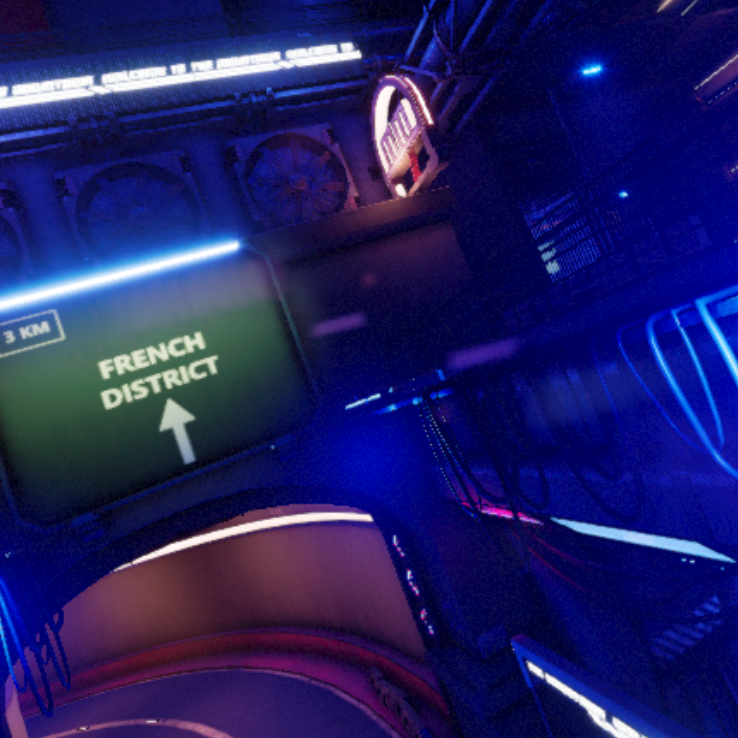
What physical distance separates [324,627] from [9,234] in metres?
26.9

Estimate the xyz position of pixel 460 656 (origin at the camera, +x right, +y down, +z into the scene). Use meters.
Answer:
(2.94, 8.98, 17.76)

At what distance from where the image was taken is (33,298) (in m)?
14.0

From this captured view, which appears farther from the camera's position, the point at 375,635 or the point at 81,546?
the point at 375,635

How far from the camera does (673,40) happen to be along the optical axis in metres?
22.9

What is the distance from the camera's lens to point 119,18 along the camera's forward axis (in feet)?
88.5

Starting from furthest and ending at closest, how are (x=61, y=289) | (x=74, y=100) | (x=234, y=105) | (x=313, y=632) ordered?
(x=313, y=632) → (x=234, y=105) → (x=74, y=100) → (x=61, y=289)

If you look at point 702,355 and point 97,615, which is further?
point 97,615

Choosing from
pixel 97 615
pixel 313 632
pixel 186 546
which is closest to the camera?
pixel 313 632

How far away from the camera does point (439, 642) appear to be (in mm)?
18929

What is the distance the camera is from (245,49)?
1830 centimetres

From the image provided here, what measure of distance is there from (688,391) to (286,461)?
11350 millimetres

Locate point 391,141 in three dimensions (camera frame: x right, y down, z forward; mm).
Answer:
(828, -8006, 18829)

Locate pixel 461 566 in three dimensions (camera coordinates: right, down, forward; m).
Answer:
(2.85, 5.89, 16.81)

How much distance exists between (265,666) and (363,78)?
110 ft

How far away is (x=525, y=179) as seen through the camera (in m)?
29.4

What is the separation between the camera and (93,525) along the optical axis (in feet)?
45.5

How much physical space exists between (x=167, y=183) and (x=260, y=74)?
484cm

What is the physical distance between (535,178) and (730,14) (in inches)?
426

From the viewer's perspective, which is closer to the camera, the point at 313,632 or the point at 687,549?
the point at 687,549

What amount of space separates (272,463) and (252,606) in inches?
1087

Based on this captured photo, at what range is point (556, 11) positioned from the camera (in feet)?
68.0

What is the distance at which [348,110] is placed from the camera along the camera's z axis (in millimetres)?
21557
